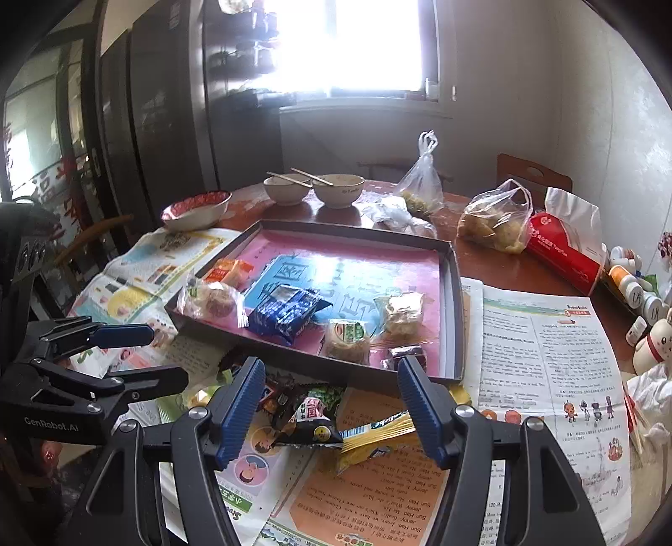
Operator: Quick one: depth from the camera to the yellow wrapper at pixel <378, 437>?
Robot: Close to 15.0 centimeters.
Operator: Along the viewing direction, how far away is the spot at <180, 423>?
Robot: About 6.6 centimeters from the camera.
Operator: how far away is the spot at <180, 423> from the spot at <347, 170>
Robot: Roughly 143.4 centimeters in a straight line.
